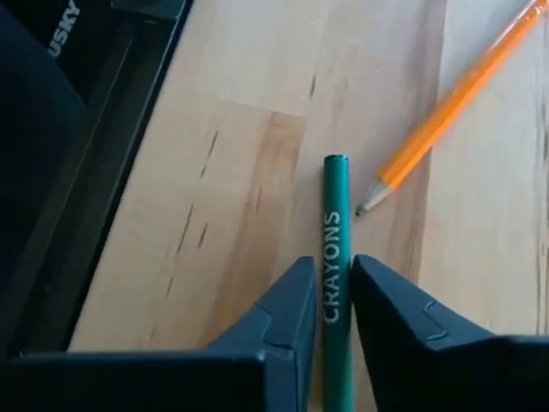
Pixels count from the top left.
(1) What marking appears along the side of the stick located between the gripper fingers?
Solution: The word "CRAYONS" in pale capital letters
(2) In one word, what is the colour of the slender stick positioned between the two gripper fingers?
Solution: Green
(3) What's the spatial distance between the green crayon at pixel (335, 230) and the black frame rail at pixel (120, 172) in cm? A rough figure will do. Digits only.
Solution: 6
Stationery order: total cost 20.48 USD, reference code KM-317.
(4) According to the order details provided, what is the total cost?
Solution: The total cost is 20.48 USD.
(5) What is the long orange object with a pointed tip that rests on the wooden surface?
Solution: The object is a pencil.
